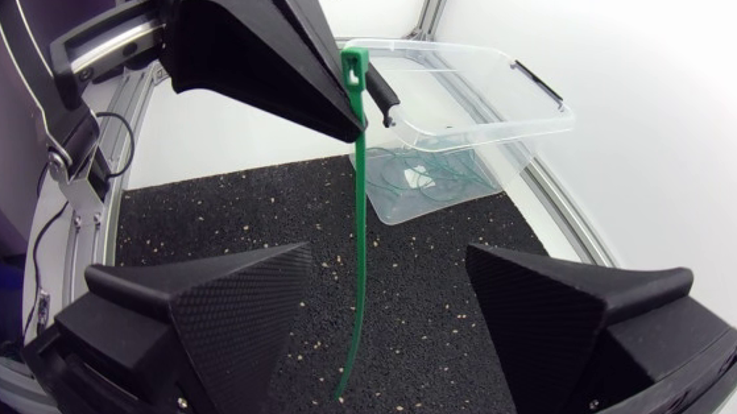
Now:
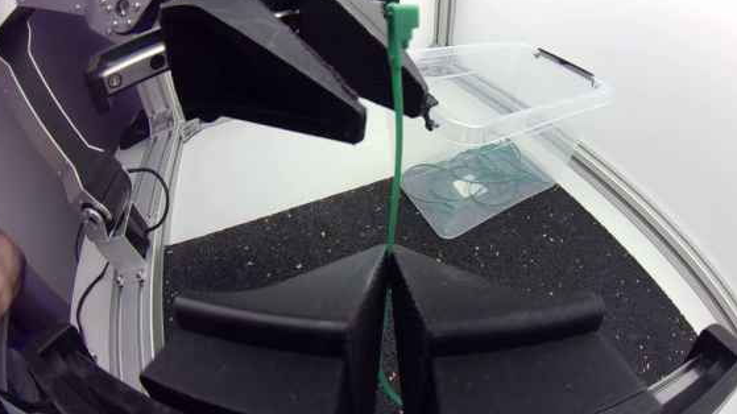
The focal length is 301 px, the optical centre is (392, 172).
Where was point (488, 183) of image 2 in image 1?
[437, 178]
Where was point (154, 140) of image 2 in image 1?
[126, 79]
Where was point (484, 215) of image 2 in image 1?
[427, 208]
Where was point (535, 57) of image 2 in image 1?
[511, 68]
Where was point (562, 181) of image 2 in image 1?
[509, 189]
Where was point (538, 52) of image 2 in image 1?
[515, 63]
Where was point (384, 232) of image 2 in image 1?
[329, 208]
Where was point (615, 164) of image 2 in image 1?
[565, 184]
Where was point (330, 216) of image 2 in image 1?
[281, 184]
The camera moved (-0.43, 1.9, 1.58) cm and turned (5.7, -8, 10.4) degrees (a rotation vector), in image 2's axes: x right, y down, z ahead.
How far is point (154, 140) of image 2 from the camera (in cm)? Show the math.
Same point in image 1: (126, 79)
Lens distortion: too large to triangulate
Estimated depth ≈ 49.2 cm
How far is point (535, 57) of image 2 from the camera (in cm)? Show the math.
Same point in image 1: (511, 68)
Lens distortion: too large to triangulate
Estimated depth ≈ 41.4 cm
